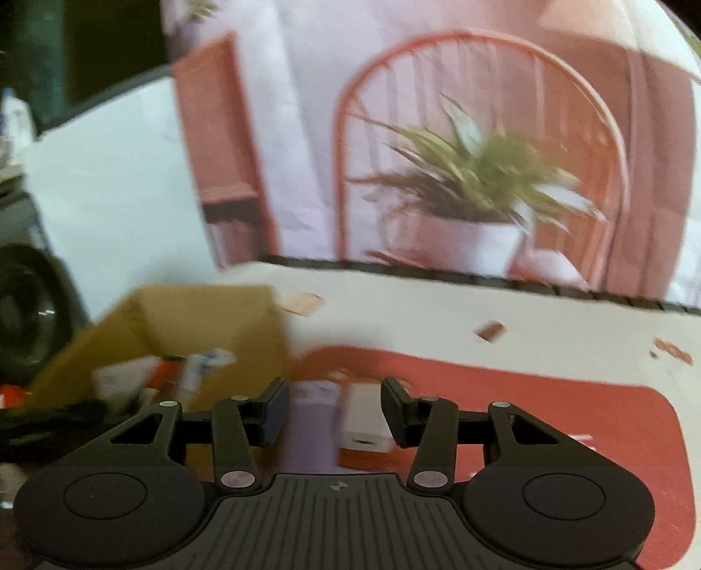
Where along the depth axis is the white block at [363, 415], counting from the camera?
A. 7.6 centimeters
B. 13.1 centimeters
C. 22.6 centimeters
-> C
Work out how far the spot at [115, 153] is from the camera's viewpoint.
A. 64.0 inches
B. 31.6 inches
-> B
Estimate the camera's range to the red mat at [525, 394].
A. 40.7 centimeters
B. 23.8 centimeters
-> B
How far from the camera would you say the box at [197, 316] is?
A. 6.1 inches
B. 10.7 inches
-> B
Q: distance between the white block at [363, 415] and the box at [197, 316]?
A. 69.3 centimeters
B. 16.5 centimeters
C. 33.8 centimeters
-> B
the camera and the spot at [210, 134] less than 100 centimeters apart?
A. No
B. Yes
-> B
